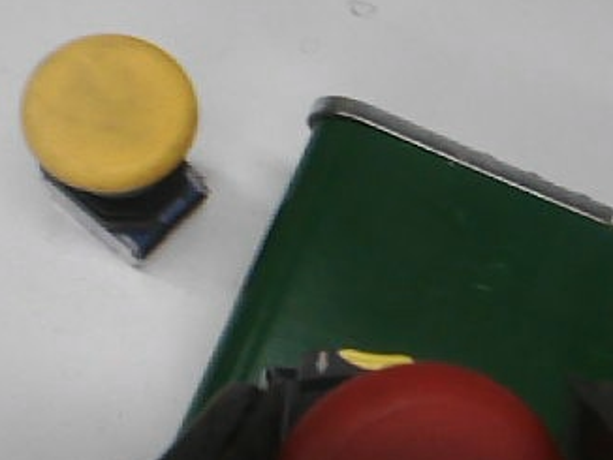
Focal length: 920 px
> With the gripper opened to 0.02 m, will the yellow button near (110, 98) fit between the fingers?
No
